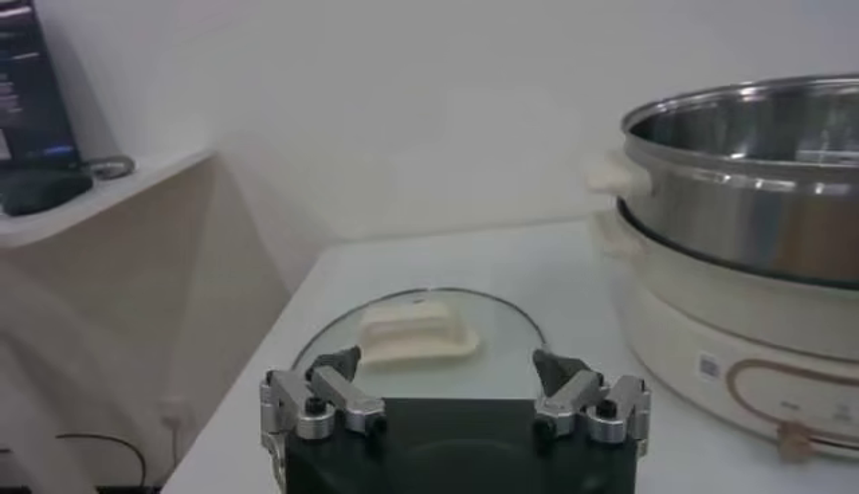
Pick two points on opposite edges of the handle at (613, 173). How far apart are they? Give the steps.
Real size ≈ 4.7 cm
Edges: (585, 173), (648, 173)
Size in pixels = 648 - 585 = 63 px
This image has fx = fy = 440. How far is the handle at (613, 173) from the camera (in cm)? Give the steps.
Distance from the camera = focal length · real size / size in pixels = 440 · 4.7 / 63 = 32.8 cm
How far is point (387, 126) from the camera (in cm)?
71.1
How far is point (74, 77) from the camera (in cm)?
73.5
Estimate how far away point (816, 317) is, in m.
0.264
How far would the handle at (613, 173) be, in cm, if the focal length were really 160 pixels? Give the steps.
Distance from the camera = focal length · real size / size in pixels = 160 · 4.7 / 63 = 11.9 cm
